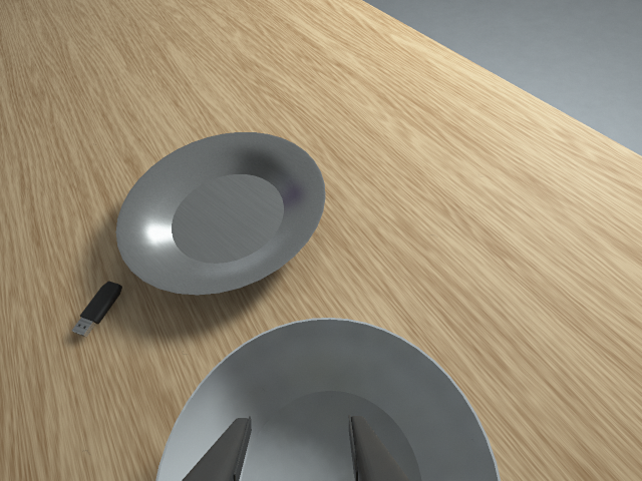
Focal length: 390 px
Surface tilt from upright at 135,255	59°
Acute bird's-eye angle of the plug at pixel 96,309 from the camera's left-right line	70°
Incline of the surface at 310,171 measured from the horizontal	30°
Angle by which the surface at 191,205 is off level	0°
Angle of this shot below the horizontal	54°
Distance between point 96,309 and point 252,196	15.8 centimeters
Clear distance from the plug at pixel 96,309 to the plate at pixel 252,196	2.3 centimeters
